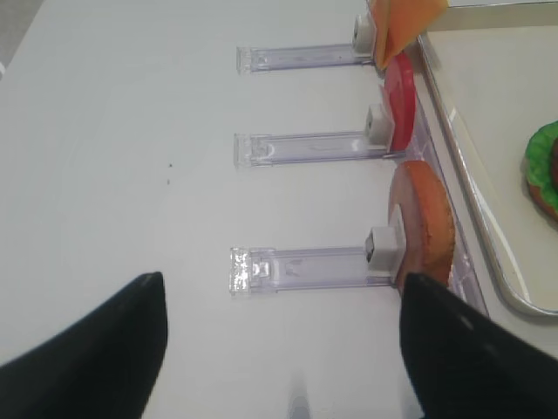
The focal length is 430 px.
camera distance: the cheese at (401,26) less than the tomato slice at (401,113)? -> no
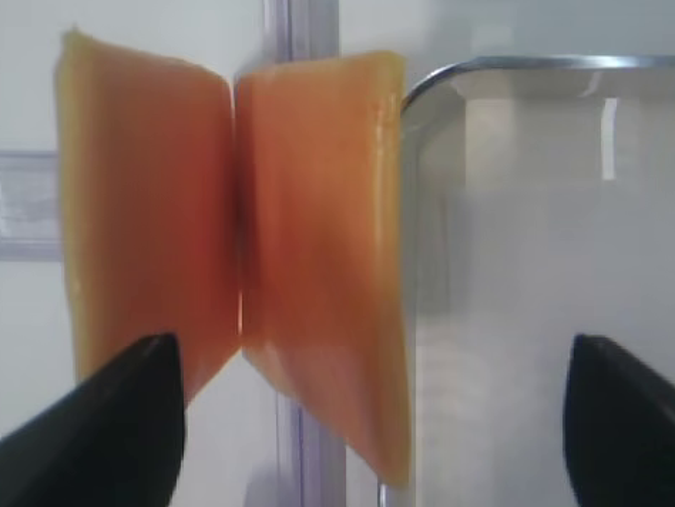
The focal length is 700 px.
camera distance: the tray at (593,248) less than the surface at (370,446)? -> no
